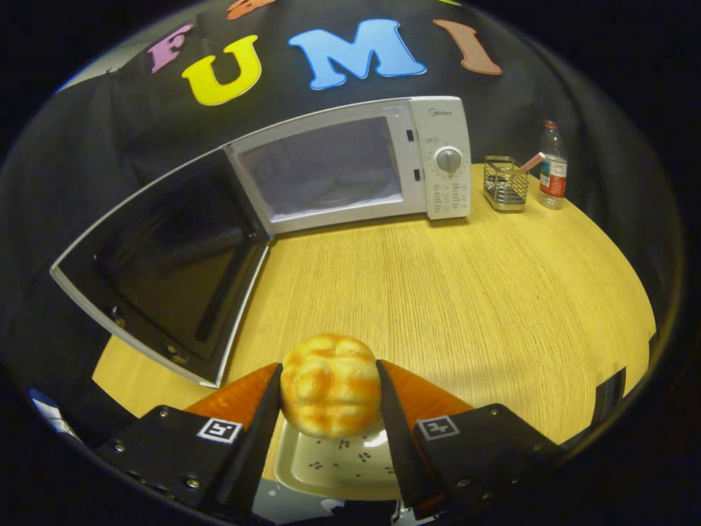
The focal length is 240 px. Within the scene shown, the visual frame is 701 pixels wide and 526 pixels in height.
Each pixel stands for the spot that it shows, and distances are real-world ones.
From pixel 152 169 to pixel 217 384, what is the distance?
0.982 meters

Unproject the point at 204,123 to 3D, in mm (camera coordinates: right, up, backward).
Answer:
(-479, 559, -567)

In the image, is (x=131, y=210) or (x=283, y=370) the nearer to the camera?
(x=283, y=370)

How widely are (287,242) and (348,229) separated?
0.125 m

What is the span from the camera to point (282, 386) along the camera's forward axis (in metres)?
0.113

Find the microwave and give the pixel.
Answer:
(354,169)

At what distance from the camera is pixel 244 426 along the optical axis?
0.065m

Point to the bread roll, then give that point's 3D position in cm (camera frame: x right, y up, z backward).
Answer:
[331,386], at (-0.9, -7.3, -10.9)

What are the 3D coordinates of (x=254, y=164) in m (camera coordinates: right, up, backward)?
(-0.164, 0.200, -0.363)

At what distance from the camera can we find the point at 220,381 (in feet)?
0.705

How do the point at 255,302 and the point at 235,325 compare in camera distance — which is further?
the point at 255,302

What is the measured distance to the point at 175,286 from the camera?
20.7 centimetres

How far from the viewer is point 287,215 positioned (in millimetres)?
453

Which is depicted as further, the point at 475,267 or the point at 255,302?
the point at 255,302

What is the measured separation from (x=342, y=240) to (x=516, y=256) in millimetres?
286

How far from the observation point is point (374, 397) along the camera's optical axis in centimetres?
11.0

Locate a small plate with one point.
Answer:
[331, 467]

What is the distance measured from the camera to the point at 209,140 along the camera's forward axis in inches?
24.20

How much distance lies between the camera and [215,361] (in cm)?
22.3

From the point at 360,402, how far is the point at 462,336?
0.161m
